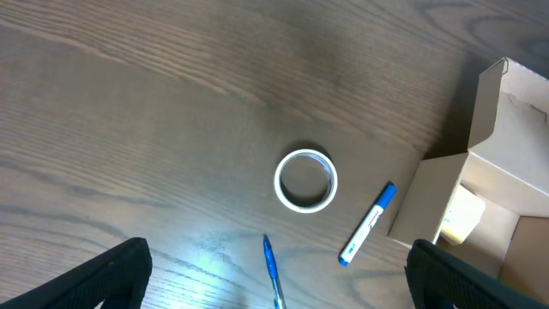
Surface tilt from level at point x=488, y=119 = 88°
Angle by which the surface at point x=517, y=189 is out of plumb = 4°
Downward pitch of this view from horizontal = 82°
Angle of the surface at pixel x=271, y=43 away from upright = 90°
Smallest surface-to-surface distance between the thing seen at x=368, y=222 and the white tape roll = 58 mm
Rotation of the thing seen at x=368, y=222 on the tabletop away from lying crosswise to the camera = 52°
